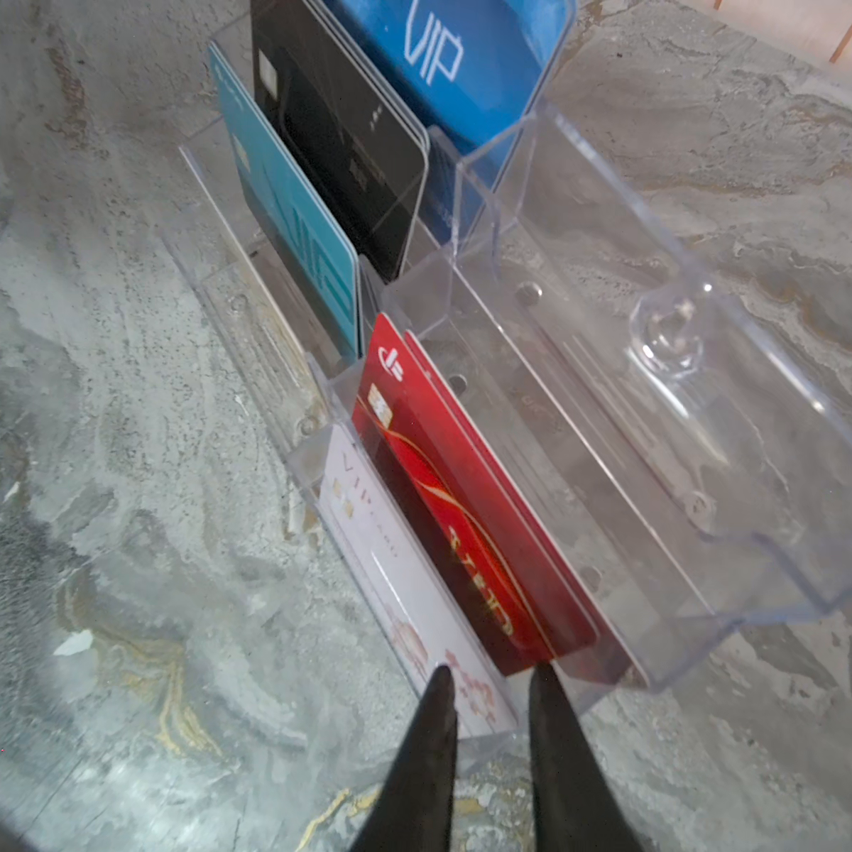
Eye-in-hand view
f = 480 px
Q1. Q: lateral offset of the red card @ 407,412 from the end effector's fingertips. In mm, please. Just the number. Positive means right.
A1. -19

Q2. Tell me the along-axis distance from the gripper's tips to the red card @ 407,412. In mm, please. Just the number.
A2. 46

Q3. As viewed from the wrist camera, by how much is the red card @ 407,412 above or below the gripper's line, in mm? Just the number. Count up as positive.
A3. 35

